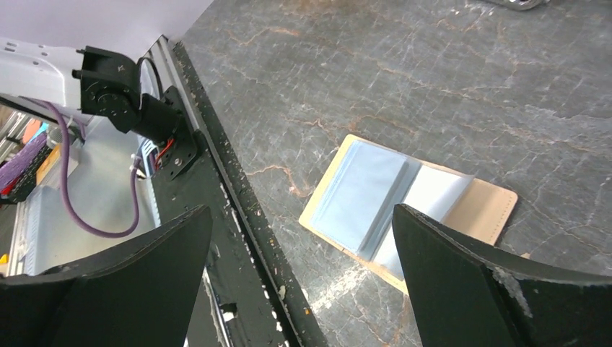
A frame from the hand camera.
straight-line distance pixel (220, 58) to pixel (420, 150) (centimeters): 38.8
pixel (219, 202) depth value (centimeters): 39.3
pixel (603, 124) z-depth (centimeters): 21.4
pixel (377, 169) depth (centimeters): 27.9
depth gap pixel (203, 170) vs pixel (246, 308) (centimeters): 11.6
pixel (420, 150) camera depth (centimeters): 27.8
distance from camera to pixel (220, 58) (centimeters): 52.3
point-to-point distance pixel (203, 170)–pixel (246, 308) (centimeters): 19.9
